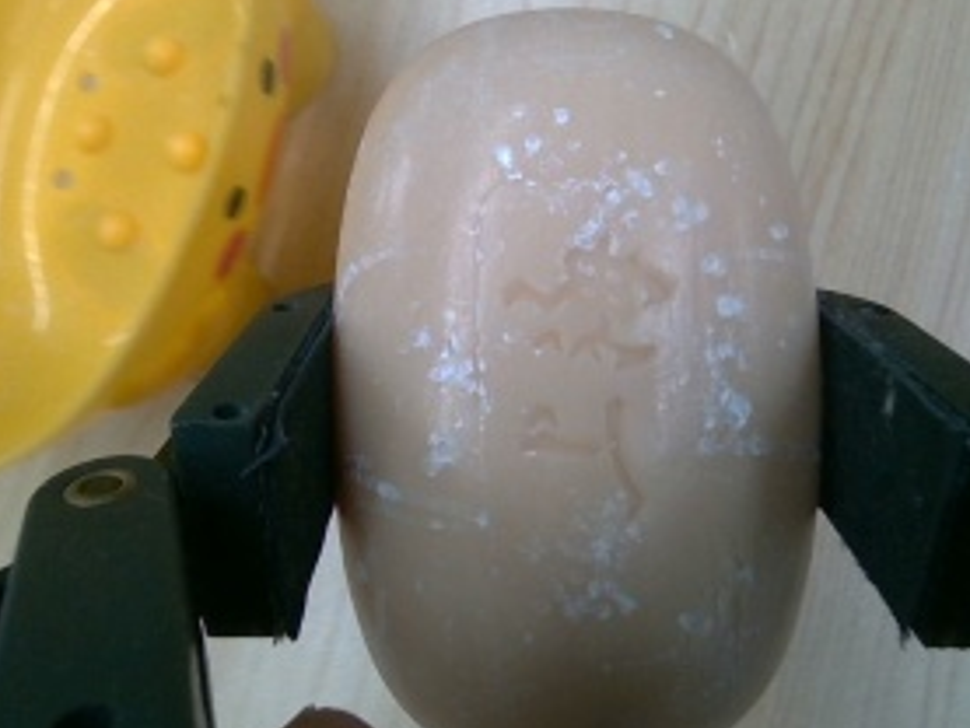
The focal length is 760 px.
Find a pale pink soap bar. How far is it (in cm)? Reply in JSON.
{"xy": [579, 337], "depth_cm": 7.0}
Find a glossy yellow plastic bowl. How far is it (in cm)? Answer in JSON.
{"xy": [75, 61], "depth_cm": 13.9}
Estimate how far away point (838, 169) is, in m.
0.155
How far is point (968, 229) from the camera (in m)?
0.150
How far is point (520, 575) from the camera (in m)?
0.070
